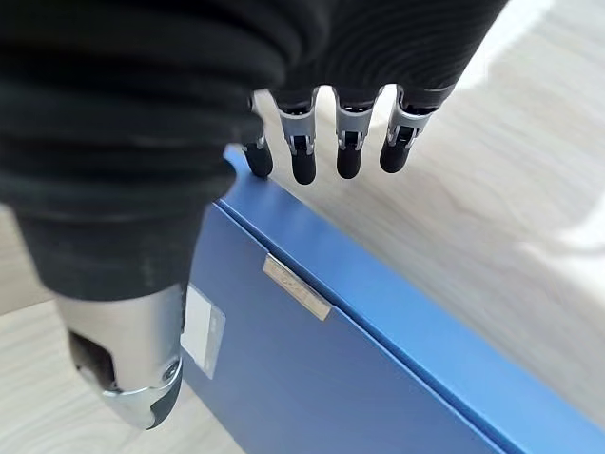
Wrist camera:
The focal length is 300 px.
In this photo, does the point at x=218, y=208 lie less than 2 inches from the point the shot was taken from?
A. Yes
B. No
B
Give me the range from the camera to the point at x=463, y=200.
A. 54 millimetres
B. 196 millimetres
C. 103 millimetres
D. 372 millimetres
B
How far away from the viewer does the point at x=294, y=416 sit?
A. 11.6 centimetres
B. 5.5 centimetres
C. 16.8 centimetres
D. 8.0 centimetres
C
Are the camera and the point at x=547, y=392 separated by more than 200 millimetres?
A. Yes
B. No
B
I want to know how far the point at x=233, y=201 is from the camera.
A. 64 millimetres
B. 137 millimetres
B
